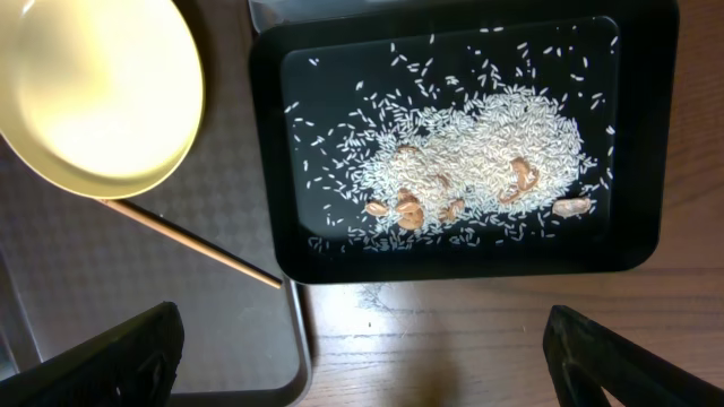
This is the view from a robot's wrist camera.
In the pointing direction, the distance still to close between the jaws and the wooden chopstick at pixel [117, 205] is 22 centimeters.
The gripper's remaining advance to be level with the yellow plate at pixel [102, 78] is 24 centimeters.
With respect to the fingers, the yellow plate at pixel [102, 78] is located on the left.
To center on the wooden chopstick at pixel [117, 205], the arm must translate left.
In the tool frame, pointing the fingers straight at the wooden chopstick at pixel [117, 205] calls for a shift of 22 centimeters left and 7 centimeters down.
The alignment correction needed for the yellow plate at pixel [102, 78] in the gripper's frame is 21 centimeters left and 4 centimeters up.
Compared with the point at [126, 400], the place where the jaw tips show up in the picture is higher.
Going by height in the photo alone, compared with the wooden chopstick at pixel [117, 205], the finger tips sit lower.
